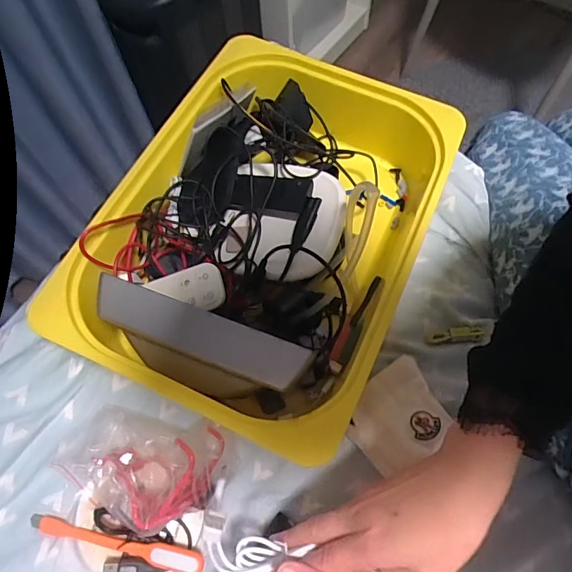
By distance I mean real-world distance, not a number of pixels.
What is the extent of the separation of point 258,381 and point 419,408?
0.518 ft

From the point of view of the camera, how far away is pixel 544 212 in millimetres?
486

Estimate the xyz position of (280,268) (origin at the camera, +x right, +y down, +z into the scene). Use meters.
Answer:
(-0.005, -0.018, 0.446)

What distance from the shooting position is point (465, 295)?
0.503 meters

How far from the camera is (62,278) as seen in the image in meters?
0.404

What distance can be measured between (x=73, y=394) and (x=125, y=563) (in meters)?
0.160

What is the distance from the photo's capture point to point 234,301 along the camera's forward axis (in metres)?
0.446

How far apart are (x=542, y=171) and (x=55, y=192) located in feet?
3.431

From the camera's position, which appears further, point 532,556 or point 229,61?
point 229,61

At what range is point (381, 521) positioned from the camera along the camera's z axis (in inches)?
11.00

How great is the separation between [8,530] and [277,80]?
56.4cm

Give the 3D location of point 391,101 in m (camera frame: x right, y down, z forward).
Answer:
(0.123, -0.217, 0.508)

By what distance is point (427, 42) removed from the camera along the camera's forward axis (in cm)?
140.2

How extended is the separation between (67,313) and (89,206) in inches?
35.08

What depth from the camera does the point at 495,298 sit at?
0.515m

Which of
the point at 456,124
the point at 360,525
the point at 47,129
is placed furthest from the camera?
the point at 47,129

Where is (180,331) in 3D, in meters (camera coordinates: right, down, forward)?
(-0.092, 0.040, 0.378)

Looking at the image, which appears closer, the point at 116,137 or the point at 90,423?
the point at 90,423

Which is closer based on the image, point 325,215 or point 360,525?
point 360,525

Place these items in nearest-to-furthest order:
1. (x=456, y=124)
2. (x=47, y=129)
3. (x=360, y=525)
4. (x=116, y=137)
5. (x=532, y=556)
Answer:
(x=360, y=525)
(x=532, y=556)
(x=456, y=124)
(x=47, y=129)
(x=116, y=137)

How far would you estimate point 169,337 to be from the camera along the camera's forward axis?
38.0 centimetres

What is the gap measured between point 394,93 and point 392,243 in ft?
0.574

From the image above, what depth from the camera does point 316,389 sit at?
44.7cm
